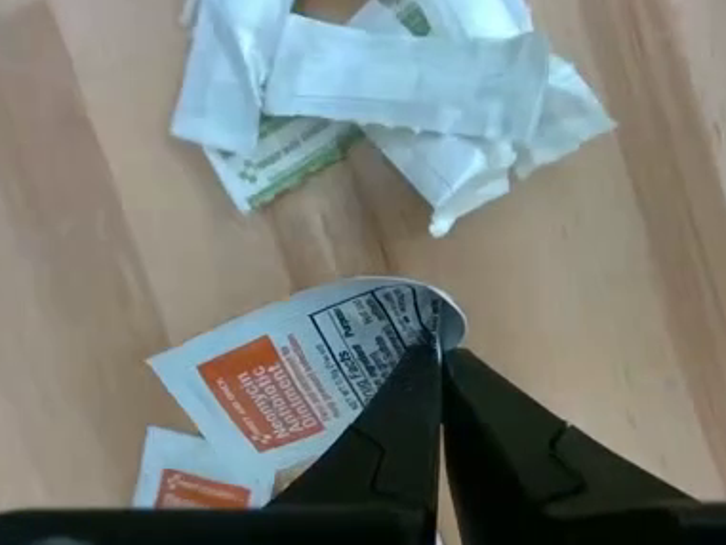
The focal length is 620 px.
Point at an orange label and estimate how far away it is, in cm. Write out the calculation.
Location: (250, 382)
Endpoints: (231, 350), (288, 443)
Span in pixels = √((288 − 231)² + (443 − 350)²) = 109 px
True span ≈ 2.4 cm
Depth = focal length × true span / span in pixels = 620 × 2.4 / 109 = 13.7 cm
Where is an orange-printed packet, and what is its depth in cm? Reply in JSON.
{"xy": [187, 477], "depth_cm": 14.8}
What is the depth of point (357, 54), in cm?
12.9
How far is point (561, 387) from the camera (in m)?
0.143
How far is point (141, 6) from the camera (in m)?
0.138
